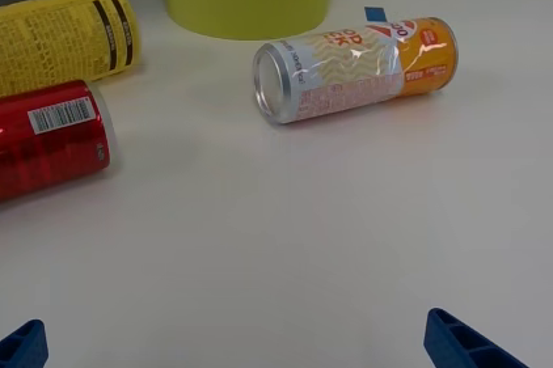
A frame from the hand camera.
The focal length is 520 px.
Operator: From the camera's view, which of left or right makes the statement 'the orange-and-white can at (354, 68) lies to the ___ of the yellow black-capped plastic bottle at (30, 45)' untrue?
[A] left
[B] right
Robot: A
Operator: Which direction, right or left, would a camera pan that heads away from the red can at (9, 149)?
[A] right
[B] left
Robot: A
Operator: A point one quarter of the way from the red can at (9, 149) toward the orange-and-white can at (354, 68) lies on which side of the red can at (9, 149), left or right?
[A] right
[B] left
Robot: A
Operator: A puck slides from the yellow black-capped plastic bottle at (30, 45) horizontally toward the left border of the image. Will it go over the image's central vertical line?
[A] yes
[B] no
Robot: B
